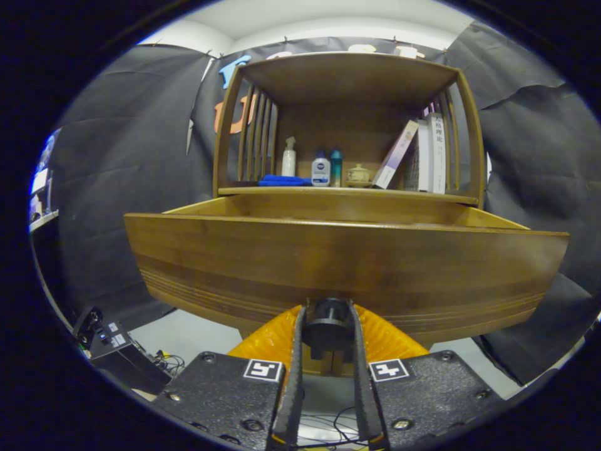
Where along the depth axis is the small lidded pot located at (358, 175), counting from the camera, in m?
0.578 meters
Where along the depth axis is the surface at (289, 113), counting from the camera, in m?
0.653 meters
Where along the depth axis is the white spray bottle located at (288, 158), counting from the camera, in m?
0.645 meters
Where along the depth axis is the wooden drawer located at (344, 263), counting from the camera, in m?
0.137 meters
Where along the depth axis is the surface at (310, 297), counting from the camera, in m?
0.151 meters
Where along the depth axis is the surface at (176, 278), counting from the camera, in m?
0.186 meters
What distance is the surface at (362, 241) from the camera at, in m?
0.131 meters
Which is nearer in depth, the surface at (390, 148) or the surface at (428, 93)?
The surface at (428, 93)
